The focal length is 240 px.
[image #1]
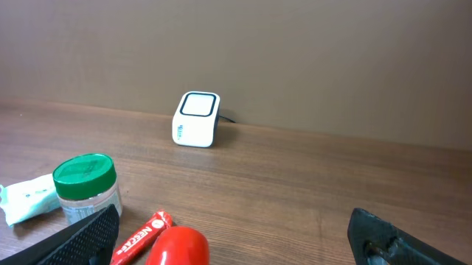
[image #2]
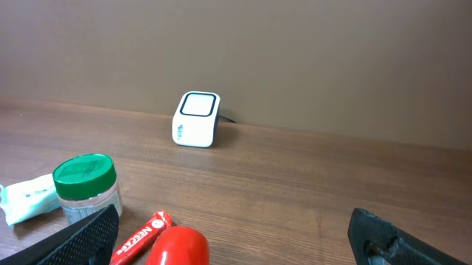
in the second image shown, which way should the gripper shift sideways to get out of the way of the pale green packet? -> right
